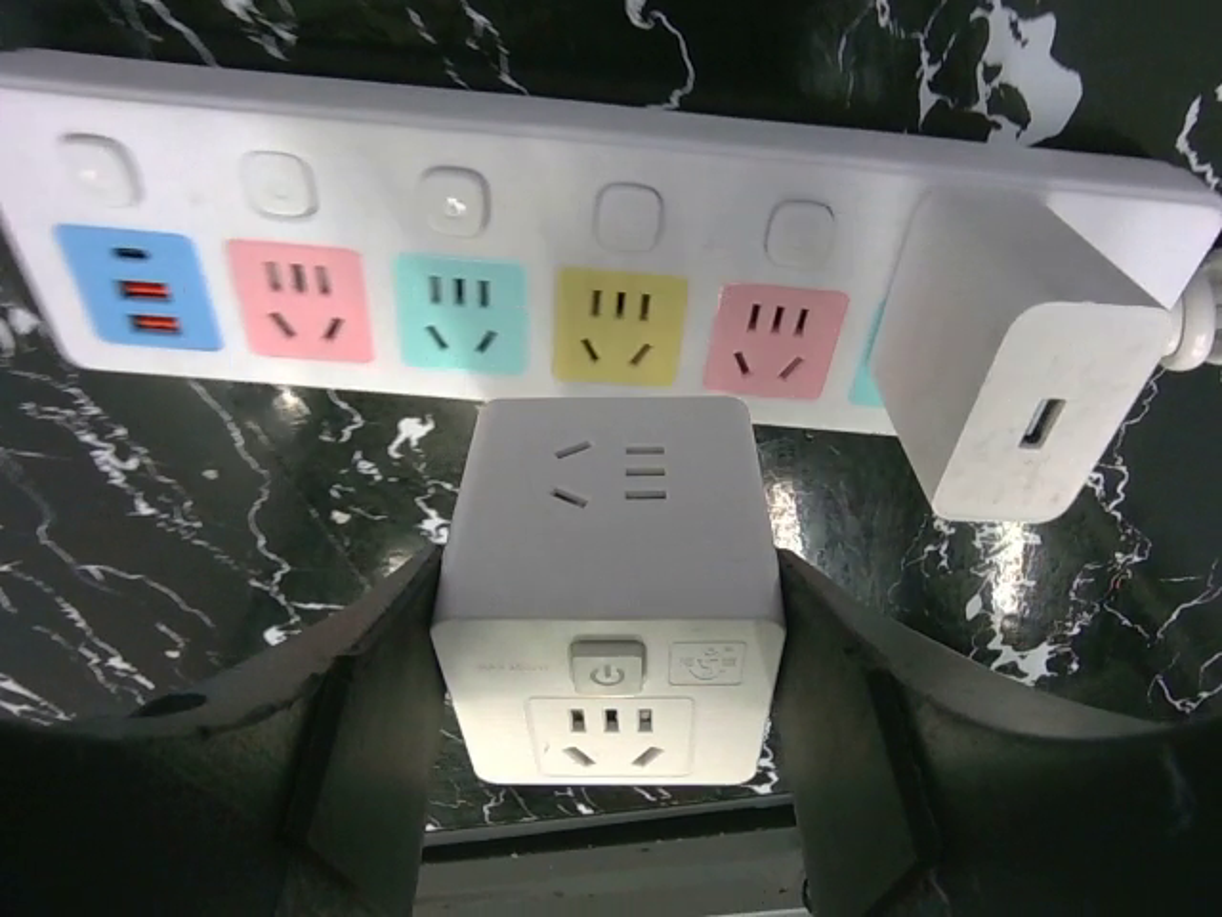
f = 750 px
Input: In this photo, which way should my eyes move to go from the white plug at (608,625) to the white power strip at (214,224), left or right?
Output: left
Input: When the wrist drifts left in the image from above the white power strip, is it going away from or toward the white plug?
Output: away from
